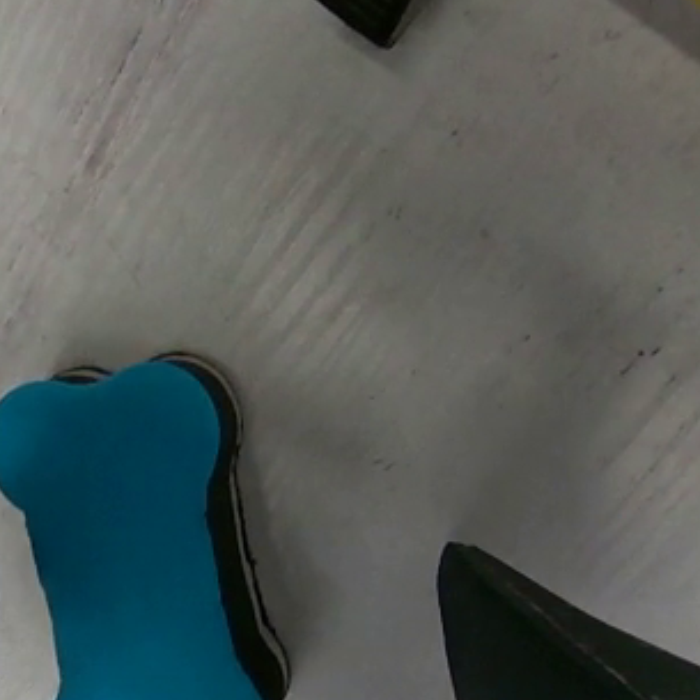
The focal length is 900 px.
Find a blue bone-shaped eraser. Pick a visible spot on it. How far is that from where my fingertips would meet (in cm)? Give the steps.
Where the fingertips would meet: at (212, 572), depth ≈ 14.9 cm
Blue bone-shaped eraser: at (138, 581), depth ≈ 14.7 cm
Ahead = object depth - fingertip depth = 14.7 - 14.9 = -0.2 cm
Right of the fingertips ≈ -1.2 cm
Down from the fingertips ≈ 0.1 cm
Straight-line distance = √(ahead² + right² + down²) = √((-0.2)² + (-1.2)² + 0.1²) = 1.2 cm
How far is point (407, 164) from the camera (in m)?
0.143
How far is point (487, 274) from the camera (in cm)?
14.4
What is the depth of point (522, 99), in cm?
13.7
